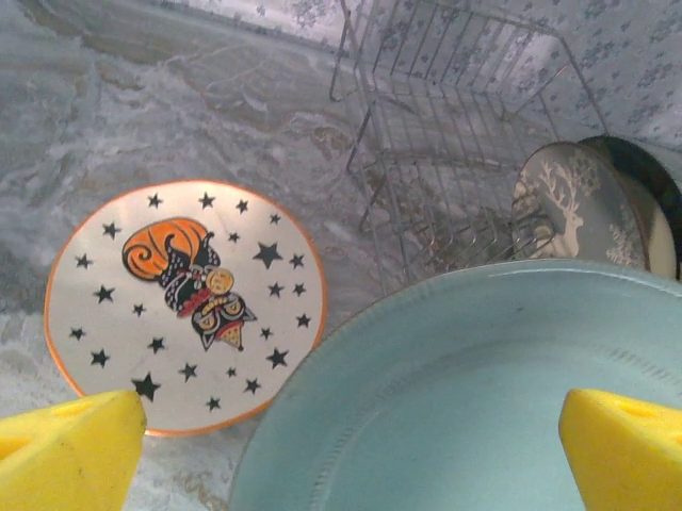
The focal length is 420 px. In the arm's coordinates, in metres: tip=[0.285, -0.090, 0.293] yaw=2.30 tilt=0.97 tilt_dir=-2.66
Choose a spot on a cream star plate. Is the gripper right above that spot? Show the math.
Cream star plate: pixel (181, 303)
Going straight down, the gripper lands at: (294, 433)
Gap right in the picture ≈ -0.058 m
Gap up in the picture ≈ 0.115 m
Picture right, in the arm's axes = (cos(yaw), sin(yaw)) = (cos(2.30), sin(2.30)) = (-0.666, 0.746)
Picture up, in the arm's axes = (-sin(yaw), cos(yaw)) = (-0.746, -0.666)
Move = gap right * picture right + gap up * picture up = -0.058 * (-0.666, 0.746) + 0.115 * (-0.746, -0.666) = (-0.047, -0.120) m
Goal = tip + move = (0.285, -0.090) + (-0.047, -0.120) = (0.238, -0.210) m
Distance to move = sqrt((-0.047)^2 + (-0.120)^2) = 0.129 m
Lined up (within 0.02 m)? 0.129 >= 0.02, so no
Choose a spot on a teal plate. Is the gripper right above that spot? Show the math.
Teal plate: pixel (480, 394)
Going straight down, the gripper lands at: (294, 433)
Gap right in the picture ≈ 0.065 m
Gap up in the picture ≈ 0.014 m
Picture right, in the arm's axes = (cos(yaw), sin(yaw)) = (cos(2.30), sin(2.30)) = (-0.666, 0.746)
Picture up, in the arm's axes = (-sin(yaw), cos(yaw)) = (-0.746, -0.666)
Move = gap right * picture right + gap up * picture up = 0.065 * (-0.666, 0.746) + 0.014 * (-0.746, -0.666) = (-0.054, 0.039) m
Goal = tip + move = (0.285, -0.090) + (-0.054, 0.039) = (0.231, -0.051) m
Distance to move = sqrt((-0.054)^2 + 0.039^2) = 0.067 m
Lined up (within 0.02 m)? 0.067 >= 0.02, so no
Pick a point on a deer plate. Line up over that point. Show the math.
Deer plate: pixel (575, 218)
Going straight down, the gripper lands at: (294, 433)
Gap right in the picture ≈ 0.275 m
Gap up in the picture ≈ 0.201 m
Picture right, in the arm's axes = (cos(yaw), sin(yaw)) = (cos(2.30), sin(2.30)) = (-0.666, 0.746)
Picture up, in the arm's axes = (-sin(yaw), cos(yaw)) = (-0.746, -0.666)
Move = gap right * picture right + gap up * picture up = 0.275 * (-0.666, 0.746) + 0.201 * (-0.746, -0.666) = (-0.333, 0.071) m
Goal = tip + move = (0.285, -0.090) + (-0.333, 0.071) = (-0.048, -0.019) m
Distance to move = sqrt((-0.333)^2 + 0.071^2) = 0.340 m
Lined up to begin with (within 0.02 m)? 0.340 >= 0.02, so no
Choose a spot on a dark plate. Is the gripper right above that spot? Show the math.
Dark plate: pixel (648, 170)
Going straight down, the gripper lands at: (294, 433)
Gap right in the picture ≈ 0.282 m
Gap up in the picture ≈ 0.206 m
Picture right, in the arm's axes = (cos(yaw), sin(yaw)) = (cos(2.30), sin(2.30)) = (-0.666, 0.746)
Picture up, in the arm's axes = (-sin(yaw), cos(yaw)) = (-0.746, -0.666)
Move = gap right * picture right + gap up * picture up = 0.282 * (-0.666, 0.746) + 0.206 * (-0.746, -0.666) = (-0.341, 0.073) m
Goal = tip + move = (0.285, -0.090) + (-0.341, 0.073) = (-0.056, -0.017) m
Distance to move = sqrt((-0.341)^2 + 0.073^2) = 0.349 m
Lined up (within 0.02 m)? 0.349 >= 0.02, so no
